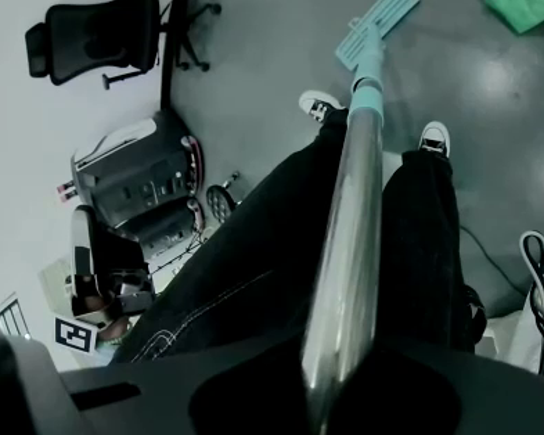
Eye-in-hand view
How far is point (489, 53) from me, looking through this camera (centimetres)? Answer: 30.7 centimetres.
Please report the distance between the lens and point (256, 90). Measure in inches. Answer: 44.0 inches.
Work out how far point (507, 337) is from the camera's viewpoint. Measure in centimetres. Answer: 47.4 centimetres.
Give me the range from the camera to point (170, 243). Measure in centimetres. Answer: 267.4 centimetres.
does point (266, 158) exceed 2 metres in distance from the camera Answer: Nope.
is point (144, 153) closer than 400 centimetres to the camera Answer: Yep.
